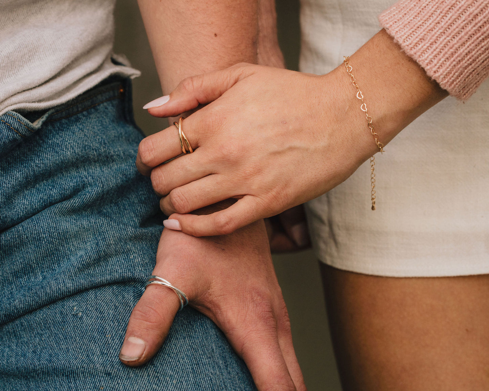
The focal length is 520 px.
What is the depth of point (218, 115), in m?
0.265
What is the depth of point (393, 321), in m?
0.316
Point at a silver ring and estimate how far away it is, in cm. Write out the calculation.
Pixel: (168, 284)
Edges: (149, 276), (187, 301)
Span in pixels = sqrt((187 - 149)**2 + (301 - 276)**2) = 45 px
Physical span ~ 2.3 cm
Distance from the camera = focal length * physical span / span in pixels = 520 * 2.3 / 45 = 26.6 cm
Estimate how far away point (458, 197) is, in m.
0.307
